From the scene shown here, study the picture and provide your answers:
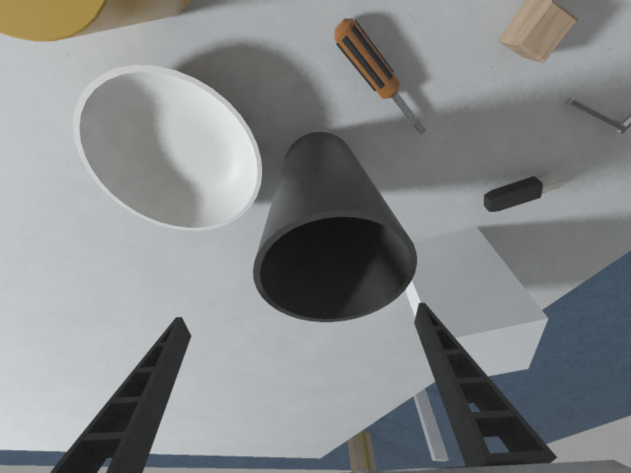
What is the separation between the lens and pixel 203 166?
7.91 inches

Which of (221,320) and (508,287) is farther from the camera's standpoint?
(221,320)

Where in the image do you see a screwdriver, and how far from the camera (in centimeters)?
(372,65), 15.8 centimeters

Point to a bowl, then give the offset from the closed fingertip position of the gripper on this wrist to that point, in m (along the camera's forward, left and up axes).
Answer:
[167, 147], offset (0.058, 0.092, 0.098)

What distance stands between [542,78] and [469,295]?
0.151m

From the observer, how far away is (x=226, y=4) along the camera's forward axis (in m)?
0.148

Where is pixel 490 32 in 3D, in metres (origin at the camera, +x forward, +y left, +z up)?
(0.163, -0.100, 0.116)

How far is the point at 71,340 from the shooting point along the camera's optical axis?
338mm

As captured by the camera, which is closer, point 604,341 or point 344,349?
point 344,349

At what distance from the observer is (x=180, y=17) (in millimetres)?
150

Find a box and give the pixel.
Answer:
(478, 300)

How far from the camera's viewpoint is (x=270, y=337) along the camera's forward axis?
0.361 m

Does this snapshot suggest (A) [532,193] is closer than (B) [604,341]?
Yes

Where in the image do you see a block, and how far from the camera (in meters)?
[537,29], 0.145 meters

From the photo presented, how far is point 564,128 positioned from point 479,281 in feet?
0.406

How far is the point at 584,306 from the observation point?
1606 millimetres

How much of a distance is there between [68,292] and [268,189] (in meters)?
0.237

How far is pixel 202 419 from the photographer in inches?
20.96

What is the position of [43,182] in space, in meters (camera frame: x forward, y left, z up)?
(0.206, 0.197, 0.039)

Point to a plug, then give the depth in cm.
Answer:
[521,192], 22.1 cm

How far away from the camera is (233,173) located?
0.203 metres

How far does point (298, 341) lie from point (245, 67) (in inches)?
12.28

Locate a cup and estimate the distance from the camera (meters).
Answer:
(331, 249), 0.184 meters
